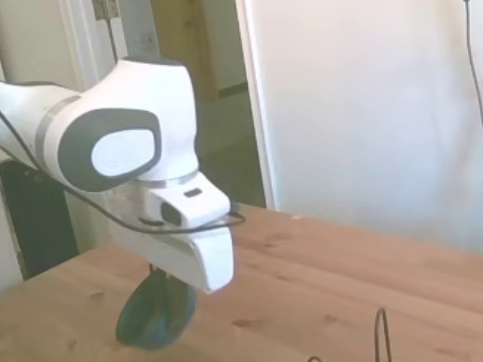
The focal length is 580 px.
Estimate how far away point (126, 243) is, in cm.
74.2
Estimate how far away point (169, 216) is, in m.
0.632
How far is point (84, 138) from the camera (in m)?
0.550
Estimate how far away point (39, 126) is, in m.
0.585
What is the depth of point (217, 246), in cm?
63.2
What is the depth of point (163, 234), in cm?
68.3
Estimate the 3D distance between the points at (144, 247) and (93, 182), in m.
0.176
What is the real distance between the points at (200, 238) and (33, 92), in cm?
24.2
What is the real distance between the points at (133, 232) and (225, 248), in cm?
15.0
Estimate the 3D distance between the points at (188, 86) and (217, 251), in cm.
18.4
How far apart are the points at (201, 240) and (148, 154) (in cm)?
10.9
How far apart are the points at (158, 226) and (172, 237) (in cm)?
2.0
